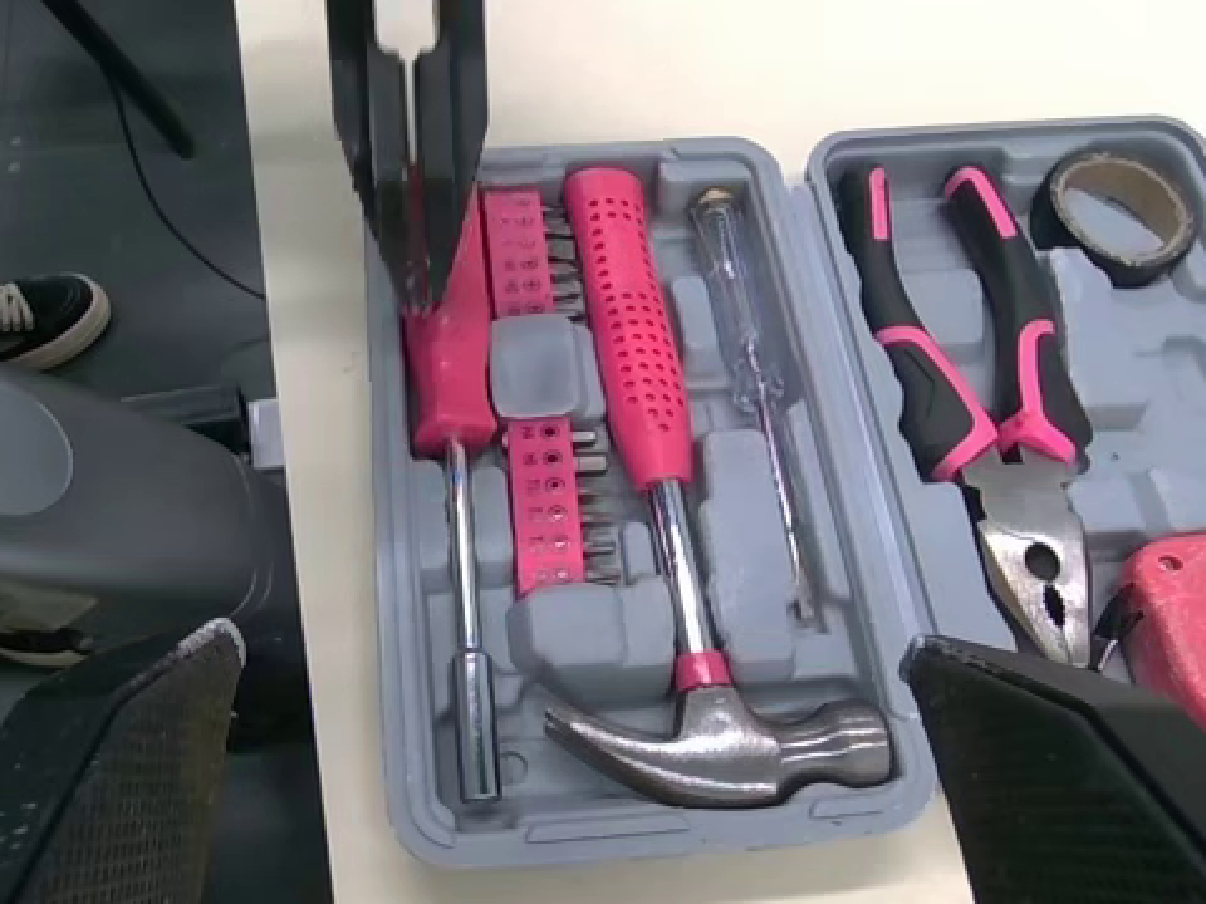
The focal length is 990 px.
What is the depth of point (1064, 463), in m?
0.246
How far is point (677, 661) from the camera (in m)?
0.228
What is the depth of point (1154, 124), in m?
0.286
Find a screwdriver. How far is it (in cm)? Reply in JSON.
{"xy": [757, 387], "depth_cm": 25.9}
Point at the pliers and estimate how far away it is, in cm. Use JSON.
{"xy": [1013, 458], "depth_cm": 24.9}
